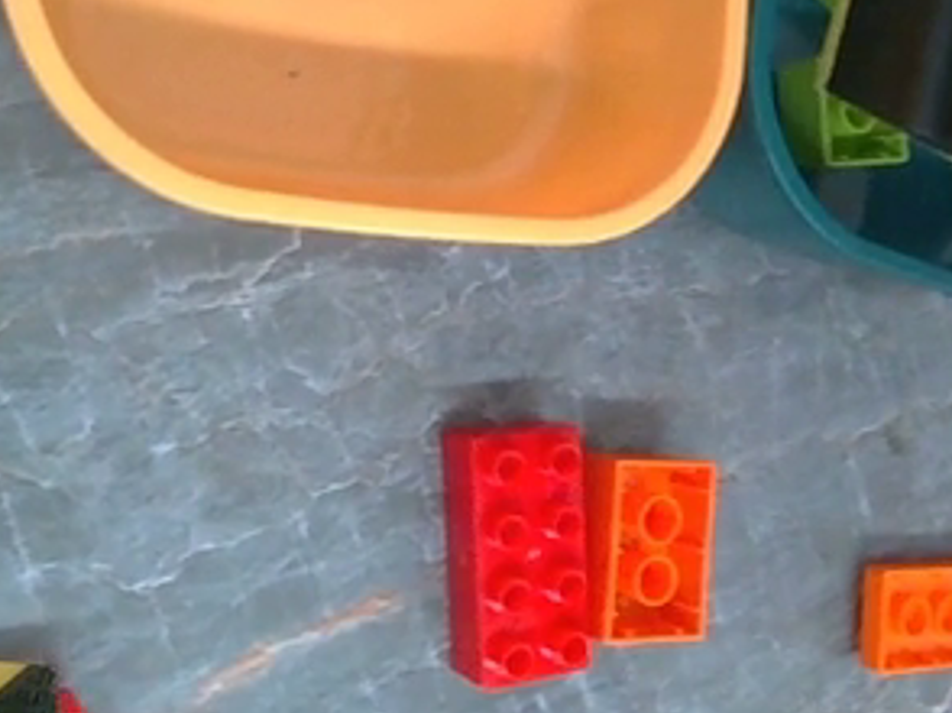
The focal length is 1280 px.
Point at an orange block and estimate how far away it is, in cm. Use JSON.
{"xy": [930, 617], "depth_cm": 40.0}
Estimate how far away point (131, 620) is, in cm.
29.3
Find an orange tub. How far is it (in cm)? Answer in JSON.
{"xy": [519, 76], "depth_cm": 34.2}
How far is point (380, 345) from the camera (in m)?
0.324
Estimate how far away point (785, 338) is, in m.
0.389
